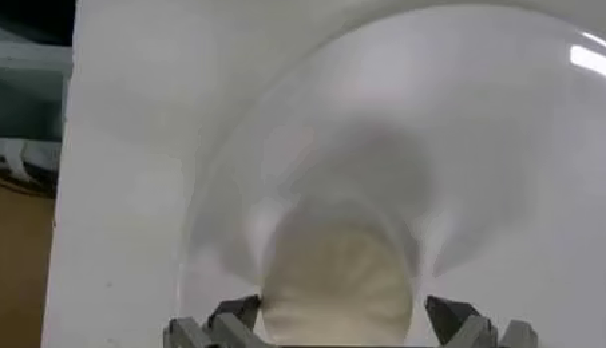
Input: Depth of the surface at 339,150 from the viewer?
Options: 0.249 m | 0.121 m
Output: 0.249 m
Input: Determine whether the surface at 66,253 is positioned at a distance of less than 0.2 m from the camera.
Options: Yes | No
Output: No
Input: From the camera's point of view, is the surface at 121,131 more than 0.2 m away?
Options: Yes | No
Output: Yes
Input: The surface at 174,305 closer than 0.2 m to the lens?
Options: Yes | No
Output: No
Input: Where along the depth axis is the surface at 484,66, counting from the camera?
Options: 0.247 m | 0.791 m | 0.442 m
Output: 0.247 m
